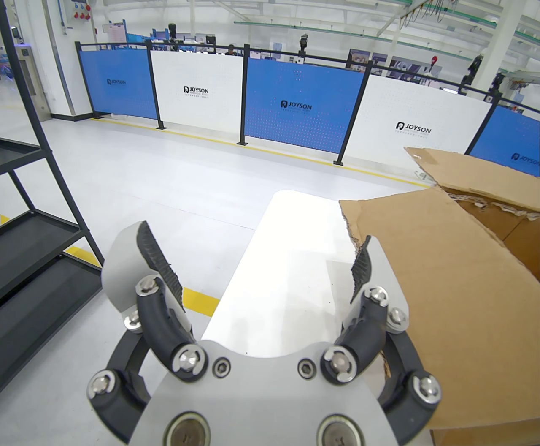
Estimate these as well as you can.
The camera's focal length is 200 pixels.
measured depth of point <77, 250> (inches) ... 45.2
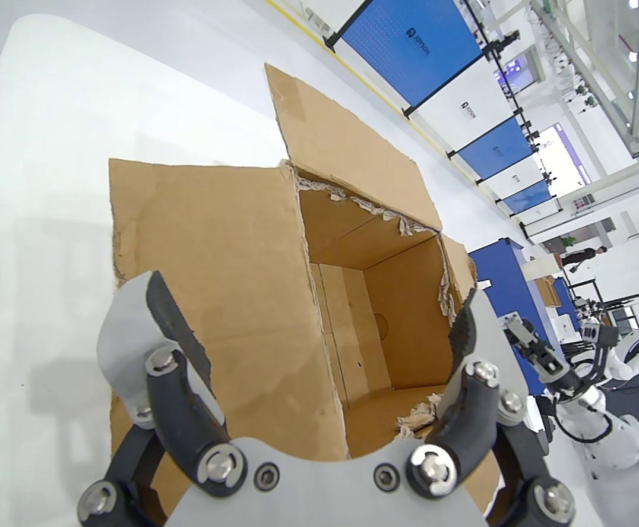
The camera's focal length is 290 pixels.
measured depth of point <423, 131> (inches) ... 155.7
